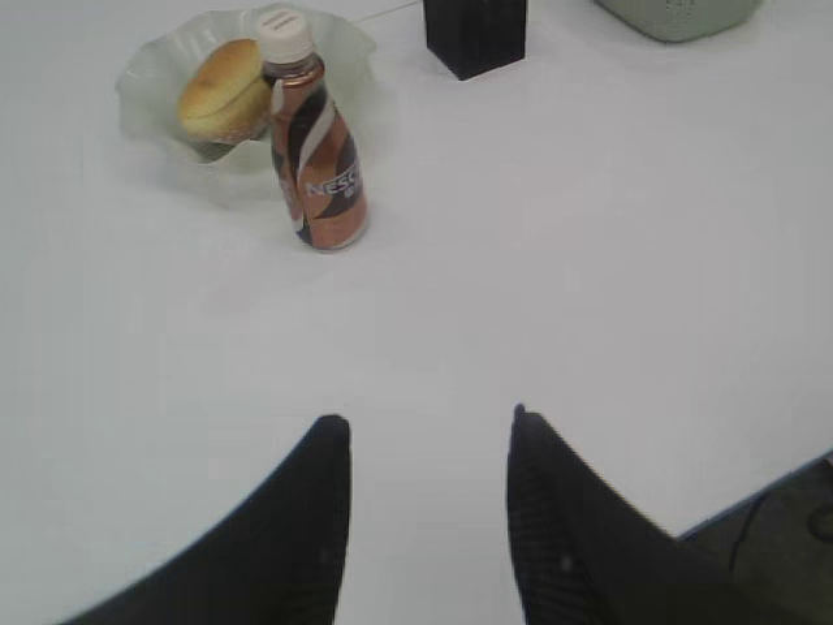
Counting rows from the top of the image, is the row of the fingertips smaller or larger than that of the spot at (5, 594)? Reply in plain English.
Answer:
The row number is smaller for the fingertips.
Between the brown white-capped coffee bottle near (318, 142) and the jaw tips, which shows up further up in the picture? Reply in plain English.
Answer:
The brown white-capped coffee bottle near (318, 142) is further up in the picture.
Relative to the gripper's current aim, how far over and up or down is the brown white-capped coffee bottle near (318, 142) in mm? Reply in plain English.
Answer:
Shift it 67 millimetres to the left and 15 millimetres up.
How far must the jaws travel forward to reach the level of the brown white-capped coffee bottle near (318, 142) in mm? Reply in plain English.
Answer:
312 millimetres forward.
